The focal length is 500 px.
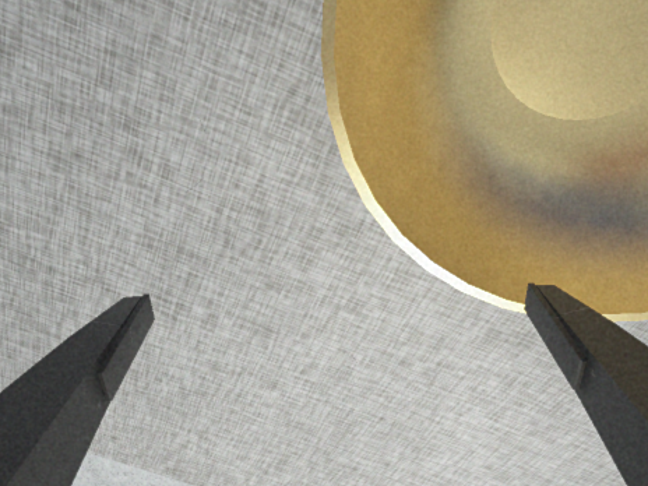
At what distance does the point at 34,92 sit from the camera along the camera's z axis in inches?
7.10

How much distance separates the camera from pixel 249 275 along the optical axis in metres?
0.22

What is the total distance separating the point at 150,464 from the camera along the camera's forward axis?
30.3 cm

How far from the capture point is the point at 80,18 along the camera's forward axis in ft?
0.54

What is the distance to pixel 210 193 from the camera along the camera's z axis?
7.72 inches

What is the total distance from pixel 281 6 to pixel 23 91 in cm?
10.0

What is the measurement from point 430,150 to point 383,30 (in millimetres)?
40

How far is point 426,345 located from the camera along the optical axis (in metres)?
0.23

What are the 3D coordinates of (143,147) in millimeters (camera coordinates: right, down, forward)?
(-68, -36, 188)

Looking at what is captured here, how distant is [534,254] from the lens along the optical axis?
161mm

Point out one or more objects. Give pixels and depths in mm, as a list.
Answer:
- bowl (560,98): 160 mm

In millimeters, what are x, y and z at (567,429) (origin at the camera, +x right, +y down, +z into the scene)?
(123, 94, 251)

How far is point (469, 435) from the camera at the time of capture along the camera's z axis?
0.26 metres
